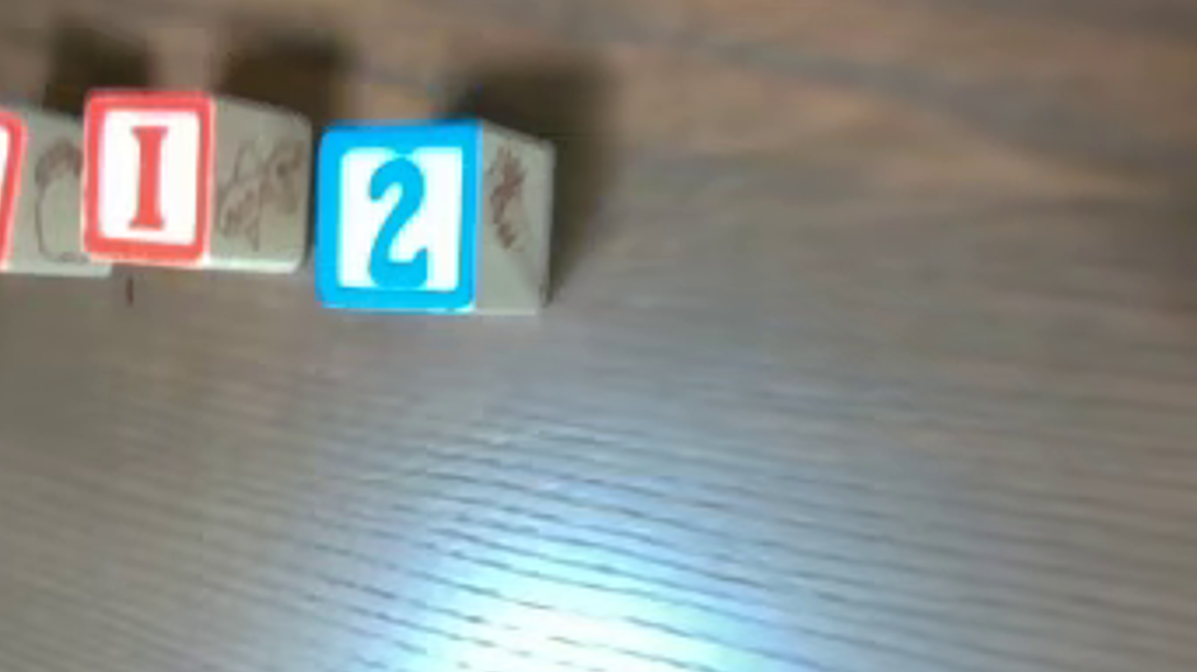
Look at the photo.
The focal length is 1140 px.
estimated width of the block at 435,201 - 3.9 centimetres
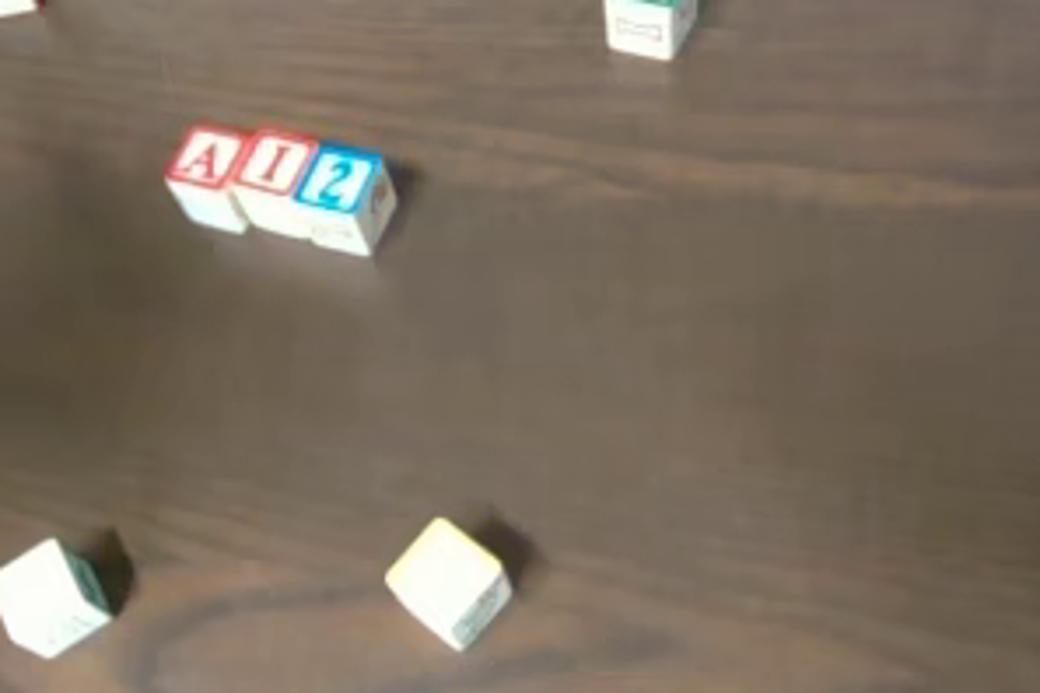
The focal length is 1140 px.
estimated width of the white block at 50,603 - 3.7 centimetres
